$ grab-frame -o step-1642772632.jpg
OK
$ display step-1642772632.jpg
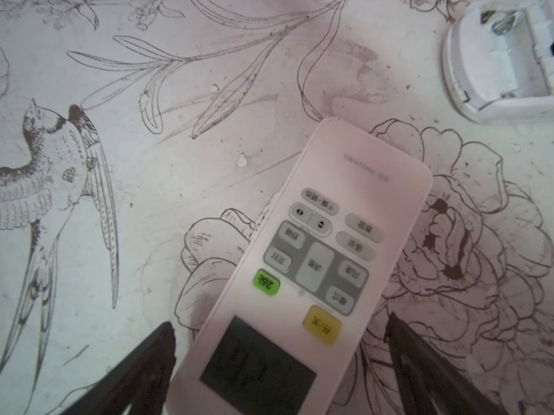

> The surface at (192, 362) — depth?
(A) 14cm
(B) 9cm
B
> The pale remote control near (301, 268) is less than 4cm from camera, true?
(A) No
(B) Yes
A
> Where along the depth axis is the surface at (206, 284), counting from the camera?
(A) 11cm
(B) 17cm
A
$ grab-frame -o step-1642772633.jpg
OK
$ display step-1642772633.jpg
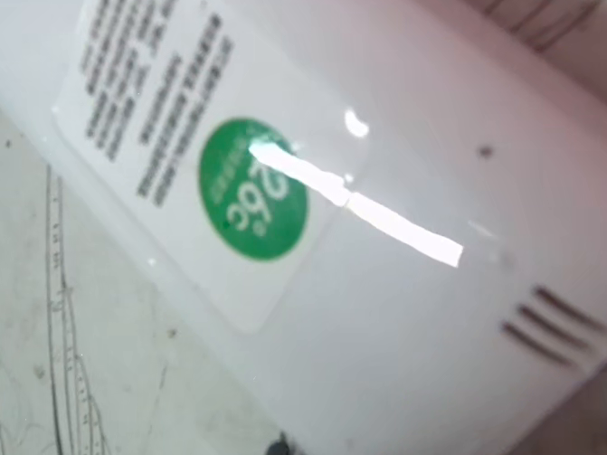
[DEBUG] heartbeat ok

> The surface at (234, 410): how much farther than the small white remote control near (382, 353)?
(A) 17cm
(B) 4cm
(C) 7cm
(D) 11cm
B
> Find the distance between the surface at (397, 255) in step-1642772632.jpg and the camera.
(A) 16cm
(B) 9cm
B
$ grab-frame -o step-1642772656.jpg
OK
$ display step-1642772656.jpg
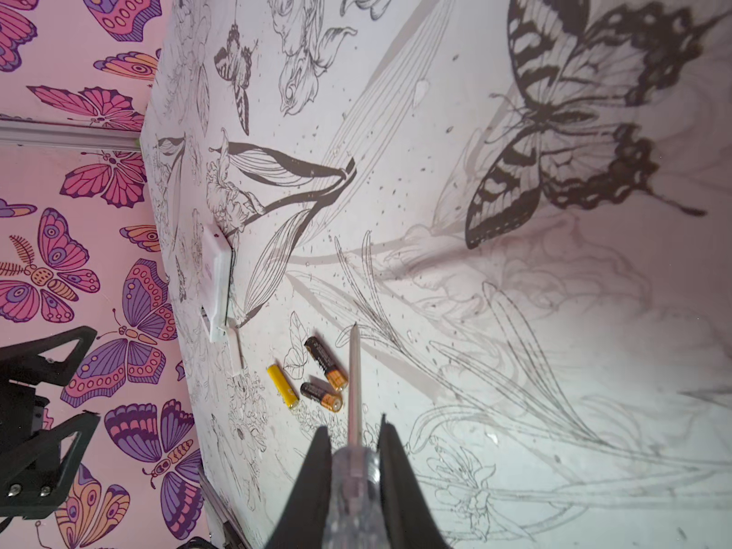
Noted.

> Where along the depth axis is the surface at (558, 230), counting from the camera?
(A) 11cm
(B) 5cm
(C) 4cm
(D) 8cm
A
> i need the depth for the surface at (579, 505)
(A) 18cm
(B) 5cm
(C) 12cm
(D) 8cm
C
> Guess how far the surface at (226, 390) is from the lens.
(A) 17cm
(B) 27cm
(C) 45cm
C
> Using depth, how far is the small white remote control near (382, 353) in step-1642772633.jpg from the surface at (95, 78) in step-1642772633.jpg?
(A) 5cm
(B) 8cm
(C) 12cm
A
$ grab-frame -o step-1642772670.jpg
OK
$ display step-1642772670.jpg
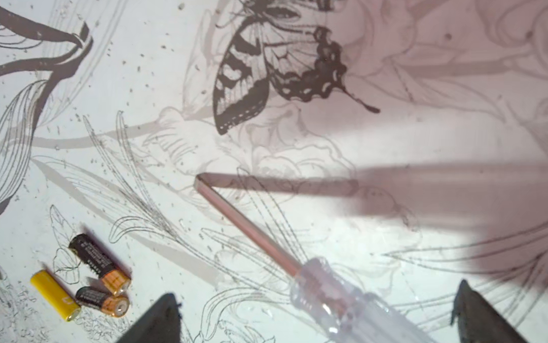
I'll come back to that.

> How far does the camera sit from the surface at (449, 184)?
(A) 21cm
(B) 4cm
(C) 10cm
C
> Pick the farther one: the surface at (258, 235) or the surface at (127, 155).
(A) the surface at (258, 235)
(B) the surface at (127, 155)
B
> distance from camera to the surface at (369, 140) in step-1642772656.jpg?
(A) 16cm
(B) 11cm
A
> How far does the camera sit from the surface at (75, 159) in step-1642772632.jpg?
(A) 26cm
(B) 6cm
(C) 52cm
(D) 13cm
D
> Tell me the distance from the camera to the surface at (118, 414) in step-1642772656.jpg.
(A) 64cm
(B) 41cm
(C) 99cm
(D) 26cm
A
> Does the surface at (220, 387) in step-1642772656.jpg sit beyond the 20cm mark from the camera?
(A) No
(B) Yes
B
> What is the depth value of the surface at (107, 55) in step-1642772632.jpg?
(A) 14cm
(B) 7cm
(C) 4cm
A
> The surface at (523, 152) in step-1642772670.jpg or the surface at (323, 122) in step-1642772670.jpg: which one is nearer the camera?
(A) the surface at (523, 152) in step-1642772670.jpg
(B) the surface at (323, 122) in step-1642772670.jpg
A
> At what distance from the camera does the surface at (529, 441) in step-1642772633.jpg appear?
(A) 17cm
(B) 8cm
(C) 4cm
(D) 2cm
B
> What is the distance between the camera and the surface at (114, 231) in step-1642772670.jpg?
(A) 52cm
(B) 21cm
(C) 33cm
B
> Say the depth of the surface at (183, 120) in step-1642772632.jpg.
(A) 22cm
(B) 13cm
B
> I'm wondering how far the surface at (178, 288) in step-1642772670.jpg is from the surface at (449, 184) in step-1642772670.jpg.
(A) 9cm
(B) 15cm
B
